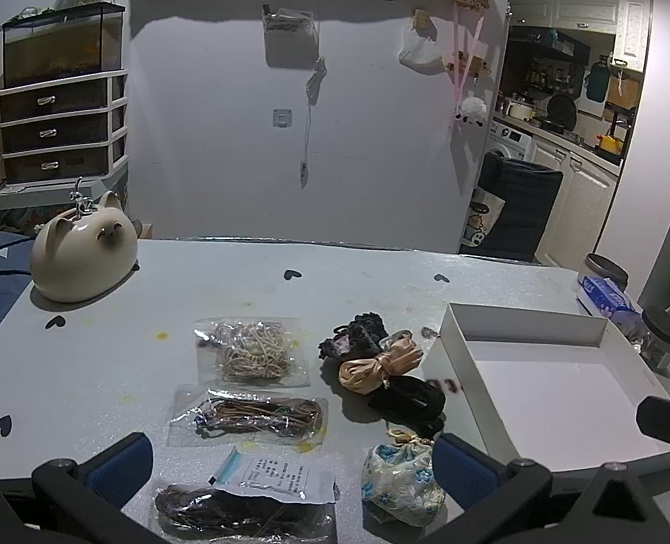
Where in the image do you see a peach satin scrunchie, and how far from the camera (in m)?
(378, 367), 0.418 m

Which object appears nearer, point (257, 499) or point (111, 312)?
point (257, 499)

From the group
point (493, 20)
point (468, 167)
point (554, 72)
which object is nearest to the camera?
point (493, 20)

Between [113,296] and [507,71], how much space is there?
12.059 feet

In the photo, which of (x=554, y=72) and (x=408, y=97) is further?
(x=554, y=72)

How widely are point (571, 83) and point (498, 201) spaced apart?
2122mm

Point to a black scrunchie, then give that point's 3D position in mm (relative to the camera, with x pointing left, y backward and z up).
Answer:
(406,398), at (-75, -414, -126)

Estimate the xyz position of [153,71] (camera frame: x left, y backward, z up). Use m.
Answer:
(0.514, -1.078, 0.620)

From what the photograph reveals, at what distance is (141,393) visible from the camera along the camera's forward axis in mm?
400

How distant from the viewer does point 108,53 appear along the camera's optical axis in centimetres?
90.5

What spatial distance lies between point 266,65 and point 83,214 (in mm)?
826

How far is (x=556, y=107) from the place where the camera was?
2.80m

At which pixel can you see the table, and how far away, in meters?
[237, 275], 0.634 meters

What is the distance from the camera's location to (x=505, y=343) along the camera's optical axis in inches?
22.61

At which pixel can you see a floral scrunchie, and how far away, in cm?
[400,484], 30.7 cm

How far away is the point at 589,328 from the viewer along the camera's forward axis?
0.60 metres

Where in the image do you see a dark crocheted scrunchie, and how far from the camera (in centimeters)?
[353,336], 46.3 centimeters

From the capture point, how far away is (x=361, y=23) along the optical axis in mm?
1104

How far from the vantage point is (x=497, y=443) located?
0.38 m

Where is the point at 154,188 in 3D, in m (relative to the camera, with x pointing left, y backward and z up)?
(0.568, -1.260, 0.283)

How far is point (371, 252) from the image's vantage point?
0.77m

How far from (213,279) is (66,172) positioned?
0.69 metres
